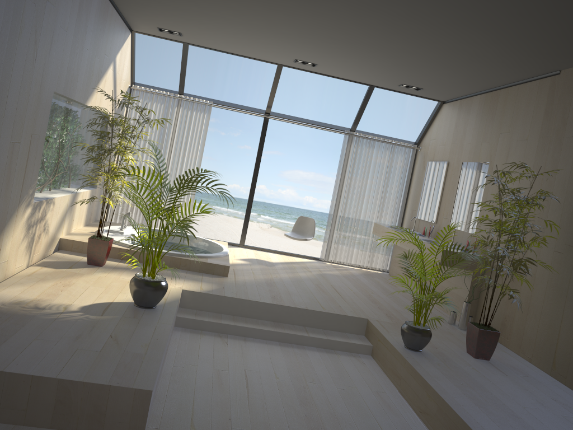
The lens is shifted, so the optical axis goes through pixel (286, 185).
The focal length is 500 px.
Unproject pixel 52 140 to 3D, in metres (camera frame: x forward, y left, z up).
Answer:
(4.58, 2.16, 0.42)

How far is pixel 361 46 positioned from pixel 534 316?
10.4ft

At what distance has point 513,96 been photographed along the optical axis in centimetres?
556

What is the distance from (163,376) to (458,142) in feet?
16.2

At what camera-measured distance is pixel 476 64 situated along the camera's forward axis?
16.9 ft

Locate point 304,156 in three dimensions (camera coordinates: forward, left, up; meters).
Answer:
(18.02, -0.66, 1.05)

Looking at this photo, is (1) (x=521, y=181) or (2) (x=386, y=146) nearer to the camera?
(1) (x=521, y=181)

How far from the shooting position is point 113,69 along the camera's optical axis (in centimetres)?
614

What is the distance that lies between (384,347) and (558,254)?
68.8 inches

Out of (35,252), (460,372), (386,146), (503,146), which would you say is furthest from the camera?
(386,146)

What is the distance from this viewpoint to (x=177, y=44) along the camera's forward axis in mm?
16926

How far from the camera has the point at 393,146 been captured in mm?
7883

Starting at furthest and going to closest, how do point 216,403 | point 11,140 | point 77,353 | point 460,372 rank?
point 460,372 > point 11,140 > point 216,403 > point 77,353

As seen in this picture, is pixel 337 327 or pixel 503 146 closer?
pixel 337 327

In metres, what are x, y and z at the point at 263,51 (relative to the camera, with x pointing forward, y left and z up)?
(6.42, 0.30, 1.74)

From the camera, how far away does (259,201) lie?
18.0m

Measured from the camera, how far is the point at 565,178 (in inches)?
176

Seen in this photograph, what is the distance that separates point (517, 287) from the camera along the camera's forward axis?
15.9ft

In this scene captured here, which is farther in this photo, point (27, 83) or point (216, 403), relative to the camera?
point (27, 83)

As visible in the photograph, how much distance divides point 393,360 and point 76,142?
3.63 metres

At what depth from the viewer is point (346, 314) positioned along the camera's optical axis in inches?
193

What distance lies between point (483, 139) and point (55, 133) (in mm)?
4767

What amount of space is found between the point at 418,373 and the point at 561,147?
2543 millimetres
